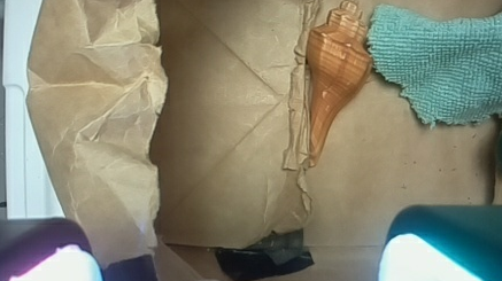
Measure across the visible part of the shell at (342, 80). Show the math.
Actual size ≈ 2.7 cm
Edges: (310, 82), (366, 80)
Size in the image = √((366 - 310)² + (82 - 80)²) = 56 px
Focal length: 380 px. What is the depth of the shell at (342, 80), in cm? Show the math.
Distance = focal length × actual size / size in the image = 380 × 2.7 / 56 = 18.3 cm
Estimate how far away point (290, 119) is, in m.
0.200
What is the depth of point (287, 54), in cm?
20.2
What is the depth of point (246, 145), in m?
0.203
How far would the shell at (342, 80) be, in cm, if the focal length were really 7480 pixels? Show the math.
Distance = focal length × actual size / size in the image = 7480 × 2.7 / 56 = 360.6 cm
